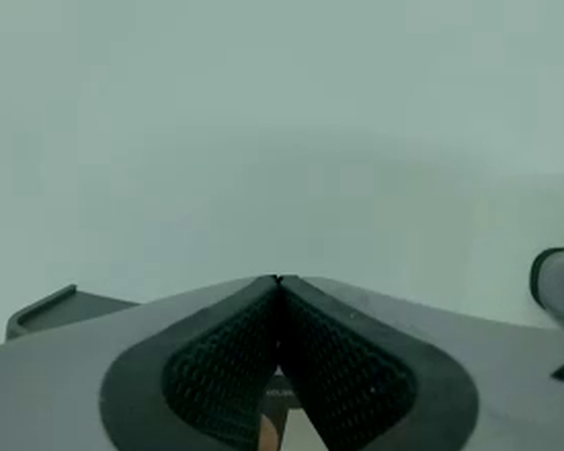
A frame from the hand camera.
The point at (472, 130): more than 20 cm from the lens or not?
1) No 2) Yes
2)
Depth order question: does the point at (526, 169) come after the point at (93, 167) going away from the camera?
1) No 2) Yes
2)
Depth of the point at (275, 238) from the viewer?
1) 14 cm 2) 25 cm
2)
